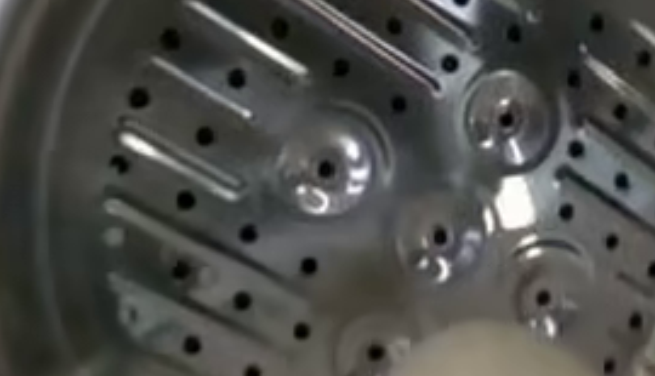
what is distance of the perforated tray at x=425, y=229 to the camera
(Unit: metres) 0.296 m.
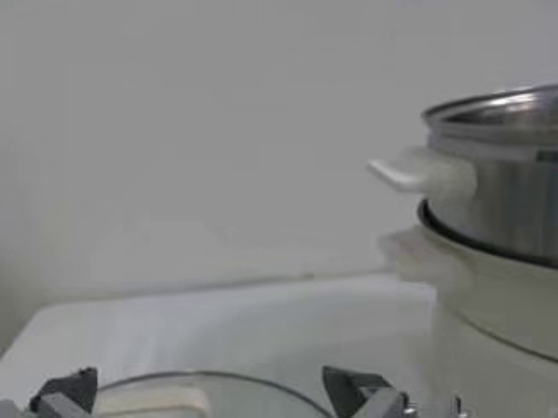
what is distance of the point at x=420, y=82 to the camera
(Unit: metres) 0.683 m.
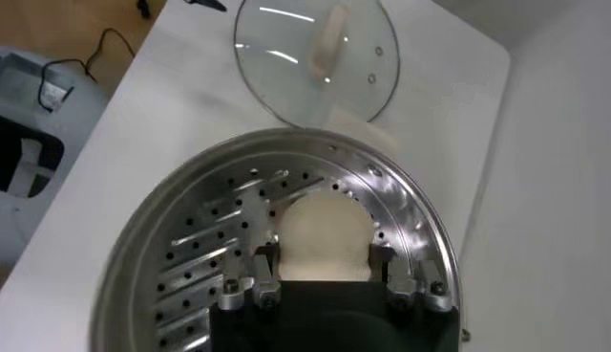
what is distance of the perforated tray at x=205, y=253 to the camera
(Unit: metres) 0.295 m.
